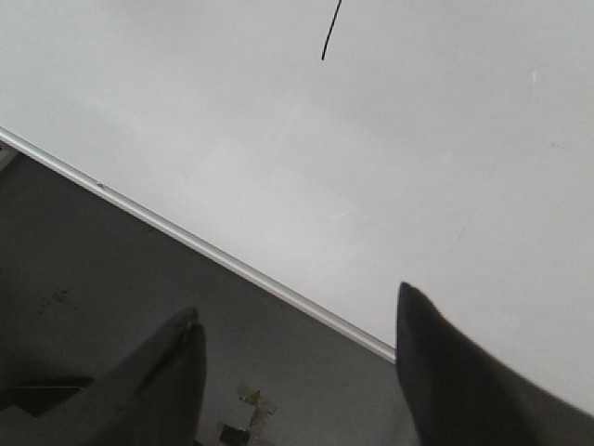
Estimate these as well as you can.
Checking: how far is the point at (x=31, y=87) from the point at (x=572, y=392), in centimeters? roughly 60.1 centimeters
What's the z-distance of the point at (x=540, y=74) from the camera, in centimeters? roughly 30.7 centimeters
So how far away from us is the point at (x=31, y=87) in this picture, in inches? roughly 19.1 inches
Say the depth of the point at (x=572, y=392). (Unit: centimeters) roughly 40.6 centimeters
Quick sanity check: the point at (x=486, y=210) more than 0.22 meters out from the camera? yes
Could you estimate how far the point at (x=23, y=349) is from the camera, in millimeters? roughly 1089 millimeters
